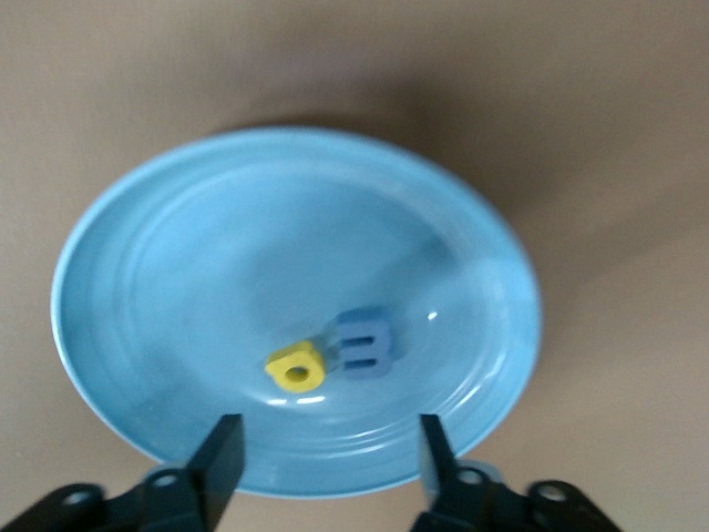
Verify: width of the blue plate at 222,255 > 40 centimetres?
no
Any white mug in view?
no
